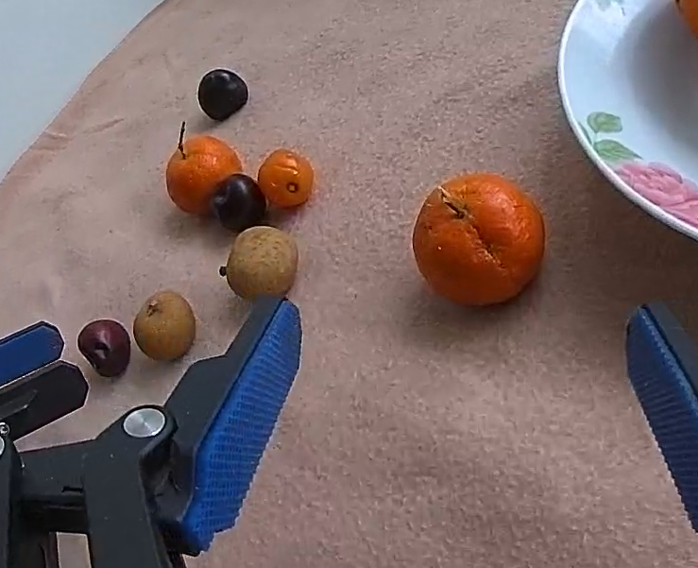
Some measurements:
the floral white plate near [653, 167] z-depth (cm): 15.2
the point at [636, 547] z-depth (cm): 12.5
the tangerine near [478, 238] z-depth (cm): 16.5
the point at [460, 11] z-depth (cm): 26.7
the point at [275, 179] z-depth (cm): 23.9
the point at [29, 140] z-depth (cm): 40.5
